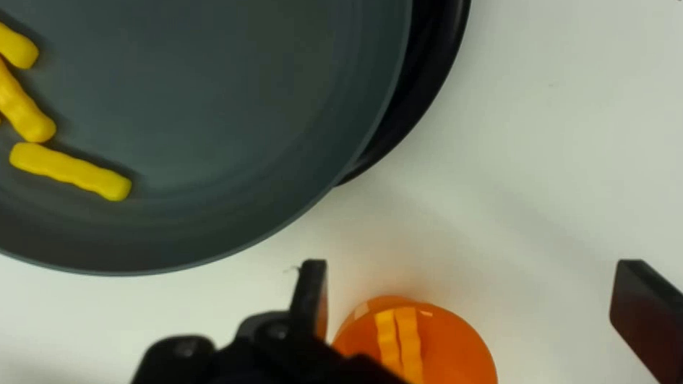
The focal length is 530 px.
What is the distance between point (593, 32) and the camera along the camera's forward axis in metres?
0.297

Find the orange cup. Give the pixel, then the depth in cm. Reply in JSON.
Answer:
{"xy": [456, 358], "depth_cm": 22.2}

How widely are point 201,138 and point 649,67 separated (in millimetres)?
252

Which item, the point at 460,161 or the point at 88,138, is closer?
the point at 88,138

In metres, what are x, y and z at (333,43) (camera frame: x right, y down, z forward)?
(-0.004, -0.073, 0.265)

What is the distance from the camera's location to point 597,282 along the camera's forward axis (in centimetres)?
30.2

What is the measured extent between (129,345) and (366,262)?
5.40 inches

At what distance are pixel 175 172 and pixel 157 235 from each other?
0.033 meters

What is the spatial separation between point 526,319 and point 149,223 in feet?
0.696

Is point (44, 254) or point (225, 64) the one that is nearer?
point (44, 254)

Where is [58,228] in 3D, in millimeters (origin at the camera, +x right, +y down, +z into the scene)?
(-126, 17, 243)

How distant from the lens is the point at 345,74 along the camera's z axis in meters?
0.260

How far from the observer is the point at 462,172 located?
0.976 ft

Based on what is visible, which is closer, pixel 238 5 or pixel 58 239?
pixel 58 239

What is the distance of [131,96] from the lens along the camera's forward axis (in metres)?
0.264

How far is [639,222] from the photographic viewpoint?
30.2 centimetres

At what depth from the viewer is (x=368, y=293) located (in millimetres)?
298

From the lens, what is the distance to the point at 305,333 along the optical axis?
0.117 meters
